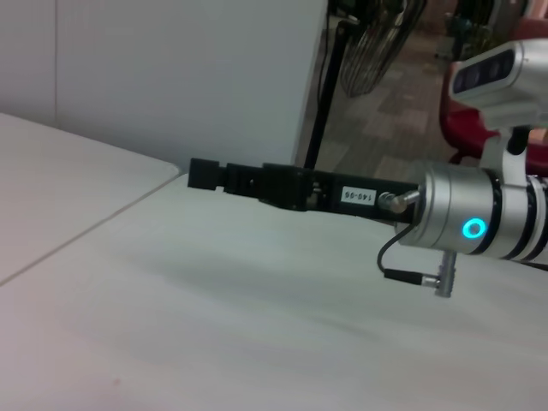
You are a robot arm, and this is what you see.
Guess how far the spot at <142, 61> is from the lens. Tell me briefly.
789 millimeters or so.
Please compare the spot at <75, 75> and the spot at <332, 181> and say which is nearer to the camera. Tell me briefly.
The spot at <332, 181> sits closer.
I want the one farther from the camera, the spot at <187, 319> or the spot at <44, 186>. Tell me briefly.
Farther: the spot at <44, 186>
